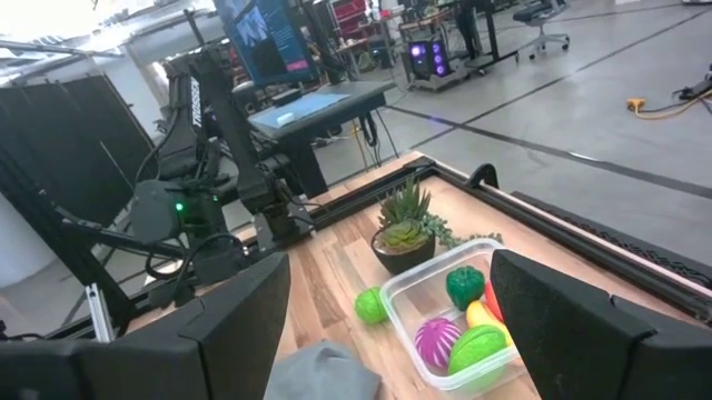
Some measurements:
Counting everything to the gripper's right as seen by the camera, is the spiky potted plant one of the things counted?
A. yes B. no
A
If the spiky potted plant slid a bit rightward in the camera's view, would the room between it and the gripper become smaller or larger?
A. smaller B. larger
B
